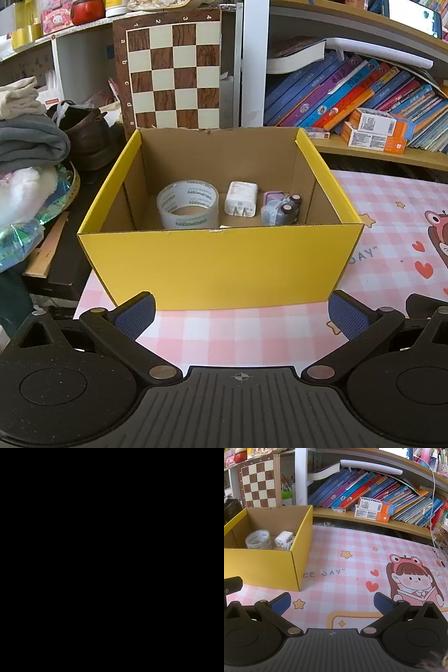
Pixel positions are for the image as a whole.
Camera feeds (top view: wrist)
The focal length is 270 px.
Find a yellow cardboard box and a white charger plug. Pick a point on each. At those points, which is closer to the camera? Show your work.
Yellow cardboard box: at (220, 267), depth: about 22.8 cm
White charger plug: at (241, 198), depth: about 37.4 cm
Compare the depths: 22.8 < 37.4
Answer: yellow cardboard box
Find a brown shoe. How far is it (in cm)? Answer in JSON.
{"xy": [88, 138], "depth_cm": 35.0}
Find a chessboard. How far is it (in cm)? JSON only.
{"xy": [172, 75], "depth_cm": 31.0}
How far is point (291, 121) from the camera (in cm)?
53.8
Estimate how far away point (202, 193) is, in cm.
38.0
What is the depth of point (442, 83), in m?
0.503
